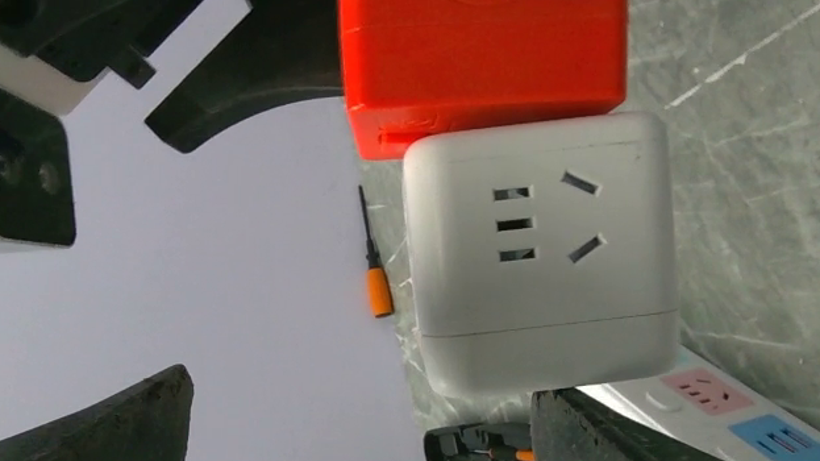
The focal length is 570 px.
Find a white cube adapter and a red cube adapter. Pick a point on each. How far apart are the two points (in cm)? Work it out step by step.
White cube adapter: at (538, 199), depth ≈ 11.7 cm
Red cube adapter: at (461, 62), depth ≈ 11.4 cm
Offset in the image plane ≈ 3.2 cm
Depth offset = 11.7 − 11.4 = 0.3 cm
Distance = √(offset in the image plane² + depth offset²) = √(3.2² + 0.3²) = 3.2 cm
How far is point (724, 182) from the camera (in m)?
0.292
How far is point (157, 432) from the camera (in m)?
0.125
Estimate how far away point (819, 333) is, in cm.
26.2
